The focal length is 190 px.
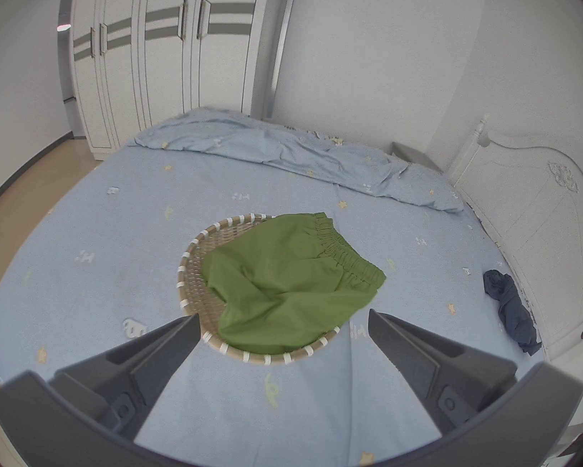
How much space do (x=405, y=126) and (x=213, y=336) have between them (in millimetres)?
1951

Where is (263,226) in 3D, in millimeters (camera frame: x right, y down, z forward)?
(-50, -12, 326)

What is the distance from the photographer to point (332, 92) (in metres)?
1.234

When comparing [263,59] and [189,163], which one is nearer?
[189,163]

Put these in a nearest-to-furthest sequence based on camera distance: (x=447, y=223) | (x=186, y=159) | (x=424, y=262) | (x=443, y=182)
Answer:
(x=424, y=262), (x=186, y=159), (x=447, y=223), (x=443, y=182)

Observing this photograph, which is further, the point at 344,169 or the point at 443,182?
the point at 443,182

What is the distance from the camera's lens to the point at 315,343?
235mm

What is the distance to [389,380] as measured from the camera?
27.0 cm

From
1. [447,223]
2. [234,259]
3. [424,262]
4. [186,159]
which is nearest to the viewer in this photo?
[234,259]

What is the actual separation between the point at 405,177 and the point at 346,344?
77.4cm

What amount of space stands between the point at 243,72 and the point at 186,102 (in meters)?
0.424

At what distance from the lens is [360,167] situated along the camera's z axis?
70.6 centimetres

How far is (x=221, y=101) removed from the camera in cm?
92.1

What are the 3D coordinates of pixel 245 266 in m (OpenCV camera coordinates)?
(-0.074, 0.053, 0.292)

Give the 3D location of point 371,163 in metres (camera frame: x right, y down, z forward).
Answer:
(0.365, -0.316, 0.770)

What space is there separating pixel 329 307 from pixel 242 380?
0.178 m

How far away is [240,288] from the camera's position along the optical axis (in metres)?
0.245

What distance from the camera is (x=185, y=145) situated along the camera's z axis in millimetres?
624

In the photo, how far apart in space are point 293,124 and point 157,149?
46.72 inches

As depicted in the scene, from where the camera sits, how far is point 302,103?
4.349ft

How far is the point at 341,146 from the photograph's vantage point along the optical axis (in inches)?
32.83

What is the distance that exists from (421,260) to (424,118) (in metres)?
1.578

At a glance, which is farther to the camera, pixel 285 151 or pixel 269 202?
pixel 285 151
